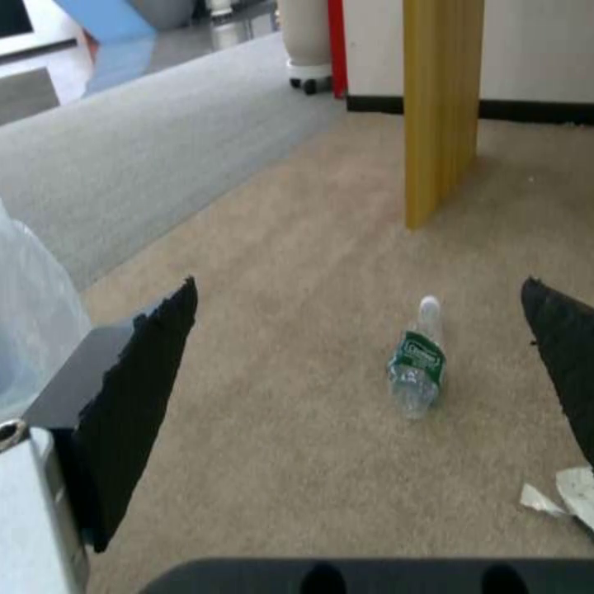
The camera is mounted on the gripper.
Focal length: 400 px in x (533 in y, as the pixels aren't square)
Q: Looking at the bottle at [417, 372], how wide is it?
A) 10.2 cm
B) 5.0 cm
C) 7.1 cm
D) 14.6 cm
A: C
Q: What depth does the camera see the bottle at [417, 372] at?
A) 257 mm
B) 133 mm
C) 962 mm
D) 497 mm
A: D
